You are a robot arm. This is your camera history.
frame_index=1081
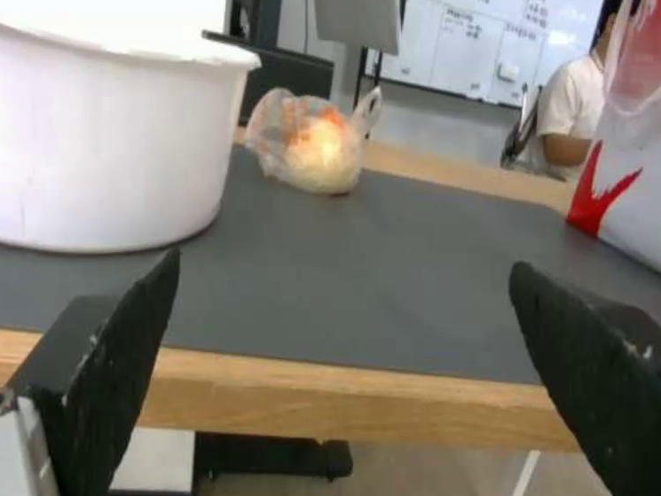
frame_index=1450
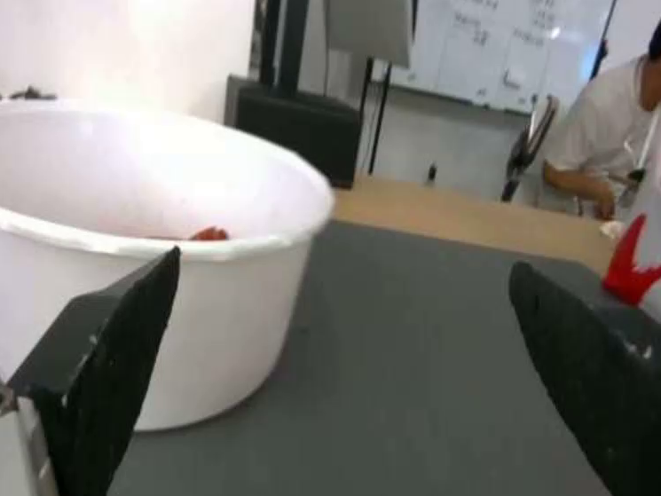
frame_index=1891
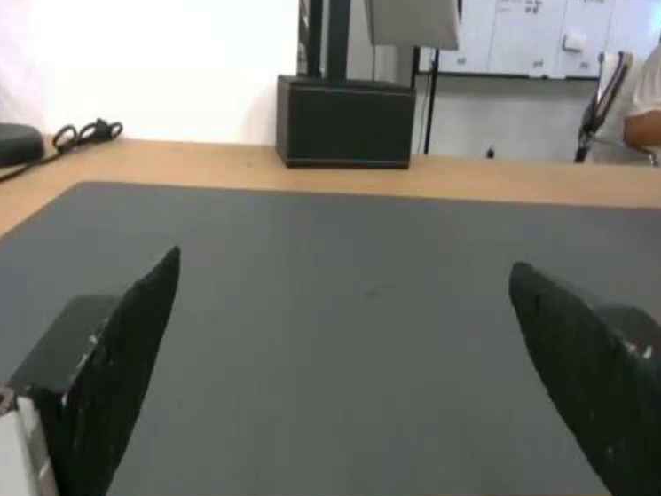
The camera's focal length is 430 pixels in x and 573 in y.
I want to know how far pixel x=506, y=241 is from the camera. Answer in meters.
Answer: 0.457
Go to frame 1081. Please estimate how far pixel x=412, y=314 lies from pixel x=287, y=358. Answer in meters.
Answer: 0.099
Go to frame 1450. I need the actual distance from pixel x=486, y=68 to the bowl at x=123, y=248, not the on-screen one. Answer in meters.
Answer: 3.159
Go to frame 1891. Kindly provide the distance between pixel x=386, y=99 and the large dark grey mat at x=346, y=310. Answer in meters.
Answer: 0.399
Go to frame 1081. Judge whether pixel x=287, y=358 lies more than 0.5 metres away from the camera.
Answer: no
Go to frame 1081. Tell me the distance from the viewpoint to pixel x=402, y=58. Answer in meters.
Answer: 2.866
